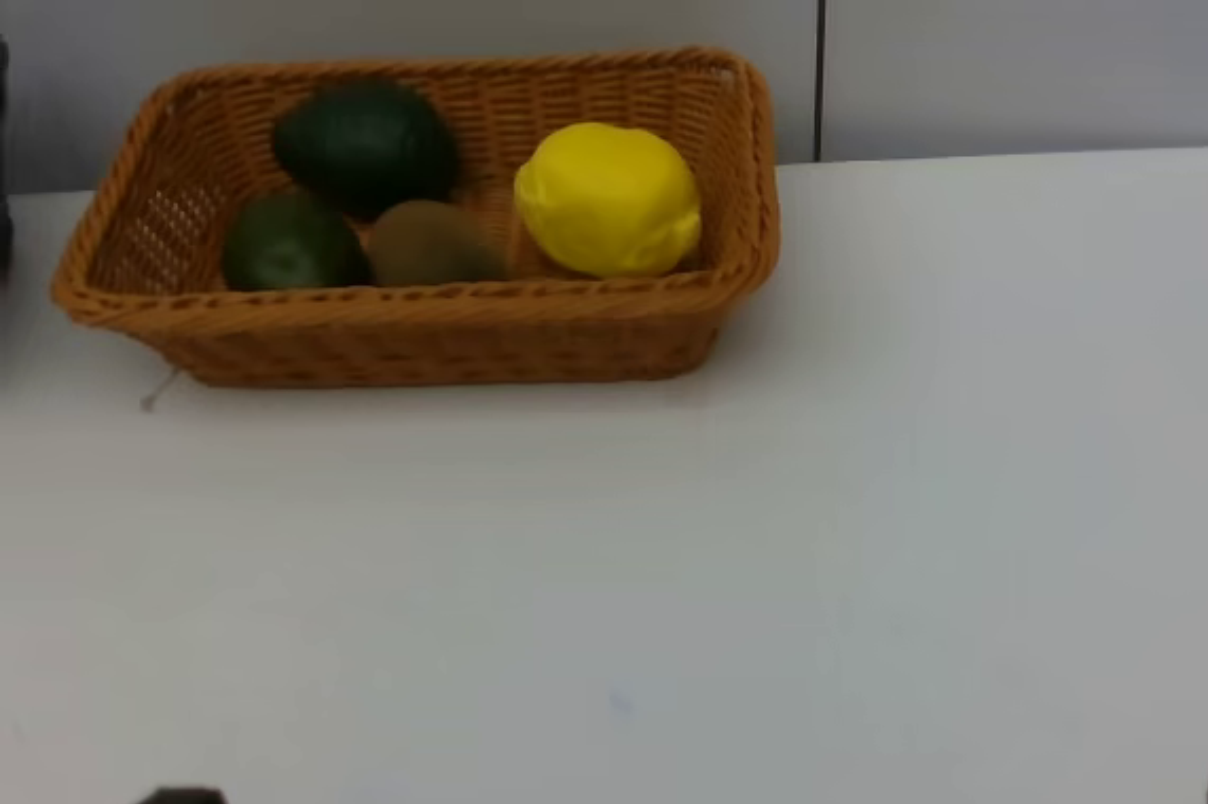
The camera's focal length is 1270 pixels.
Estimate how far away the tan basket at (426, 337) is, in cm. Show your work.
Real size ≈ 29.9 cm
Edge pixels: (70, 236), (778, 209)
Size in the image = √((778 - 70)² + (236 - 209)²) = 709 px
Distance = focal length · real size / size in the image = 1270 · 29.9 / 709 = 53.6 cm
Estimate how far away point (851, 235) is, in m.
0.632
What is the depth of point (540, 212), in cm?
55.7
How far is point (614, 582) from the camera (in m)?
0.485
